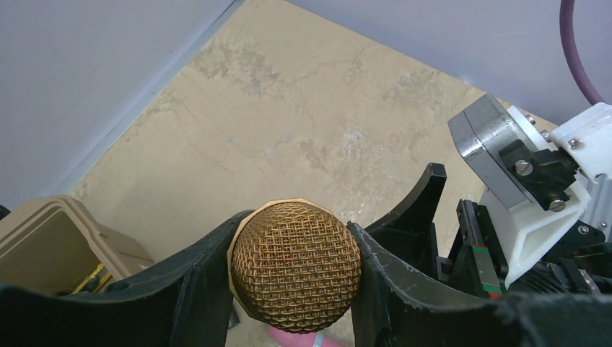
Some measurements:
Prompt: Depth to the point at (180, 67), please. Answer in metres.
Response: 0.613 metres.

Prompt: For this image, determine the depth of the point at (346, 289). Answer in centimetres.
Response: 10.8 centimetres.

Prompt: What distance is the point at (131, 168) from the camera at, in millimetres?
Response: 534 millimetres.

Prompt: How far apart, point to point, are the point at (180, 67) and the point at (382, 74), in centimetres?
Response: 40.0 centimetres.

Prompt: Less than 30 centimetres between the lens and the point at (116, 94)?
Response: No.

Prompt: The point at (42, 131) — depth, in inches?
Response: 18.4 inches.

